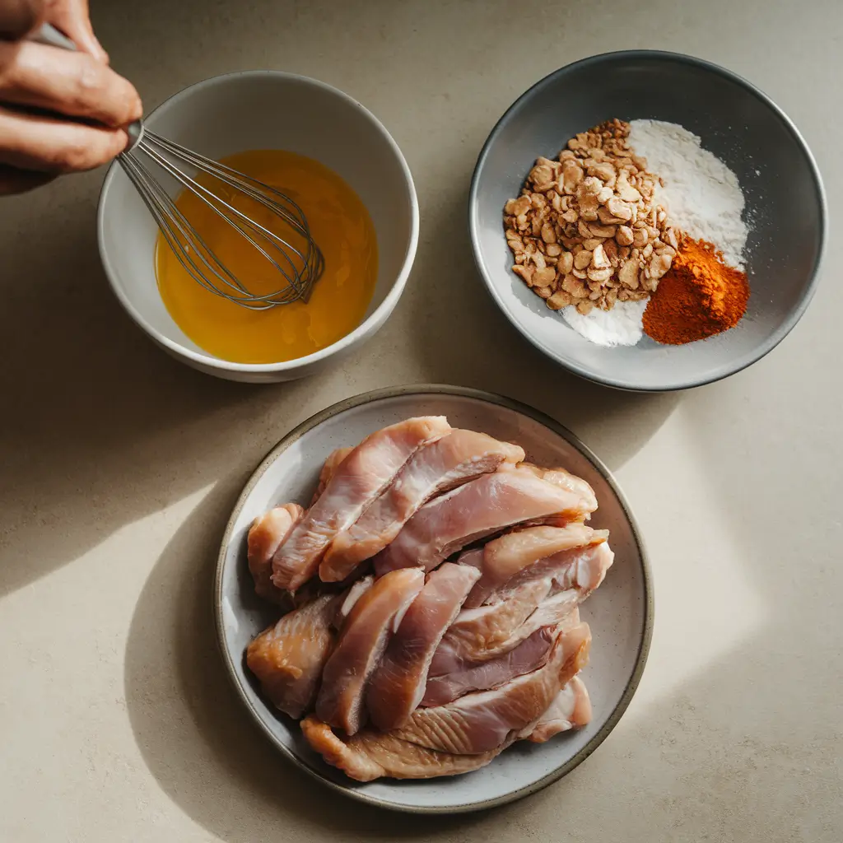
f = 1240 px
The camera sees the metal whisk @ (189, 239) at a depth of 0.668 meters.
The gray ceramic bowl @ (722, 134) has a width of 0.188 meters.
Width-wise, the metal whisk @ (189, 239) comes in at 0.058 meters.
